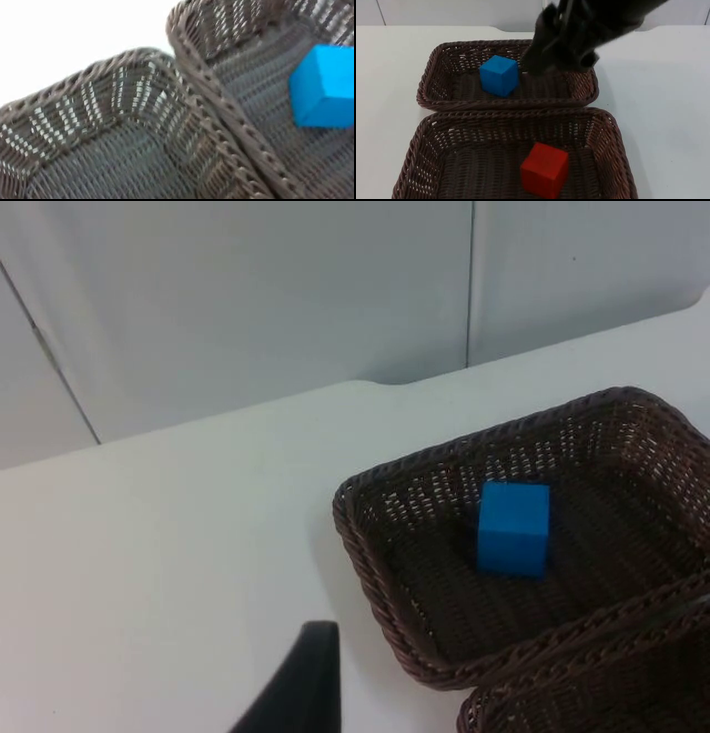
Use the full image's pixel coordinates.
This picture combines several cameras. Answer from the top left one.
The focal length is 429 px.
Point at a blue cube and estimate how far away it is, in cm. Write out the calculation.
Location: (324, 86)
Edges: (321, 44), (321, 127)
Size in pixels = 127 − 44 = 83 px
Physical size ≈ 7.1 cm
Depth = focal length × physical size / size in pixels = 429 × 7.1 / 83 = 36.7 cm
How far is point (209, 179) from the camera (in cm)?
35.0
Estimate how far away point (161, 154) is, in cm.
37.6
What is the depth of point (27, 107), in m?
0.331
